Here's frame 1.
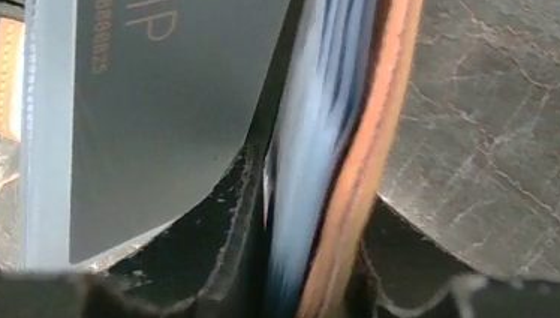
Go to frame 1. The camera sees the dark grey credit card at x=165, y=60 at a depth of 11cm.
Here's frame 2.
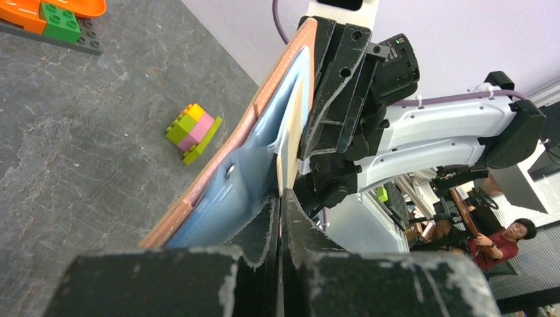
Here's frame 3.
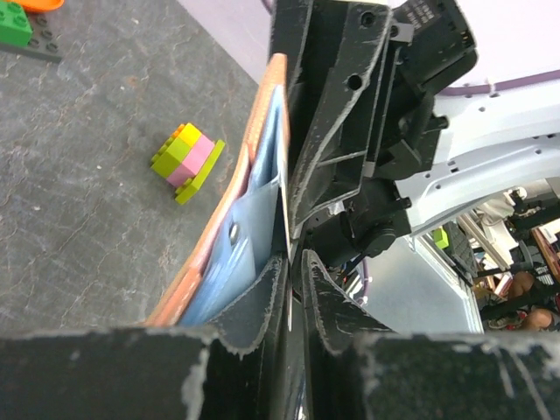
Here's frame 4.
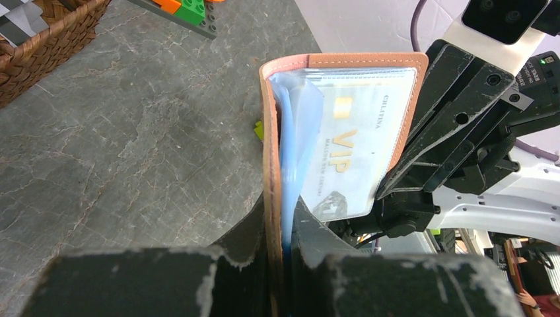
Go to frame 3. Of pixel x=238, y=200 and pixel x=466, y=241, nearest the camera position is pixel x=238, y=200.
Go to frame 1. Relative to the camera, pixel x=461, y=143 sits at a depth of 21cm.
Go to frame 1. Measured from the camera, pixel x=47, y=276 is 4cm away.
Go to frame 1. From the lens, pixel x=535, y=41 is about 20cm away.
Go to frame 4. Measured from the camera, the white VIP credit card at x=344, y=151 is 15cm away.
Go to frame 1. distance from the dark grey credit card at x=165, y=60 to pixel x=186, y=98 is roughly 1cm
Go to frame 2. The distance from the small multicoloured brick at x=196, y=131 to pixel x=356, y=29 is 26cm.
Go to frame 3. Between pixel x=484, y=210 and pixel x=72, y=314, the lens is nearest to pixel x=72, y=314.
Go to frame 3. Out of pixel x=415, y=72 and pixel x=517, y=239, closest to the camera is pixel x=415, y=72.
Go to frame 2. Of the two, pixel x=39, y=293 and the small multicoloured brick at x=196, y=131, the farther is the small multicoloured brick at x=196, y=131.
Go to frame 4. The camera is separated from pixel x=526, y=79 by 25cm.
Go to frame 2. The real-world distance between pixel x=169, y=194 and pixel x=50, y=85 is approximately 17cm.
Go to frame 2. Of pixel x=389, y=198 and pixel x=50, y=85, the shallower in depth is pixel x=50, y=85.
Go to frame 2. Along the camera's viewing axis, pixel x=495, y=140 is 41cm out.
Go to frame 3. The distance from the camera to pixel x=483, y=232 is 130cm.
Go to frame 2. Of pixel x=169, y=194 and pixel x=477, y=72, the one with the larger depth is pixel x=477, y=72.
